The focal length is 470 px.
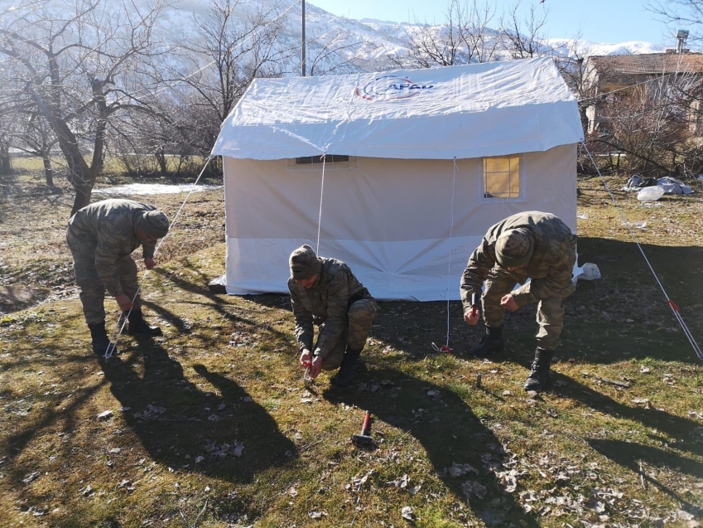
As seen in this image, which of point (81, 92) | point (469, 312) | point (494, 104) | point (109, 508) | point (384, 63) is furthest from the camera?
point (384, 63)

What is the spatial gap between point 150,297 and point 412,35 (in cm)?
1663

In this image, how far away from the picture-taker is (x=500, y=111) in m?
6.61

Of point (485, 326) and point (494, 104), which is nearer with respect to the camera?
point (485, 326)

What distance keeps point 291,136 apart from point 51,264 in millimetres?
5555

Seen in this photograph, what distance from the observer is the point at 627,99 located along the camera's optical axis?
18.6 meters

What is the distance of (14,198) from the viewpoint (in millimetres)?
17417

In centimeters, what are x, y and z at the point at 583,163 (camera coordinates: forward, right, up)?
(1962, 960, 415)

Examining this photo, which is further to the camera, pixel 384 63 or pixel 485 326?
pixel 384 63

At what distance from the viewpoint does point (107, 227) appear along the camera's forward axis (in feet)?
16.3

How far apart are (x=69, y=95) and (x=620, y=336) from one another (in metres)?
8.91

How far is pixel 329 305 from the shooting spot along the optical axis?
4242 millimetres

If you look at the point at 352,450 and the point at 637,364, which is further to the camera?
the point at 637,364

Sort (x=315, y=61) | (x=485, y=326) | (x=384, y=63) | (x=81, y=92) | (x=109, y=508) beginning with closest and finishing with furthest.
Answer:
(x=109, y=508), (x=485, y=326), (x=81, y=92), (x=315, y=61), (x=384, y=63)

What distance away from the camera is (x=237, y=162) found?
729 cm

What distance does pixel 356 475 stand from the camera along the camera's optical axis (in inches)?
130

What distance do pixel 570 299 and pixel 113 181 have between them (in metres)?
21.9

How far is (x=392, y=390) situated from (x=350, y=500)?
143cm

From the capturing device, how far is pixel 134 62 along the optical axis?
9395 mm

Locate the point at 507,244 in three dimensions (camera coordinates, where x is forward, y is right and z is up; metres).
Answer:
(3.84, 1.27, 0.16)

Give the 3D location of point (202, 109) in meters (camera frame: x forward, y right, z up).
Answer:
(15.04, -4.73, 4.89)

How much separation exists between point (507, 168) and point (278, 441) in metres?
5.28

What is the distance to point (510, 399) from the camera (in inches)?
164
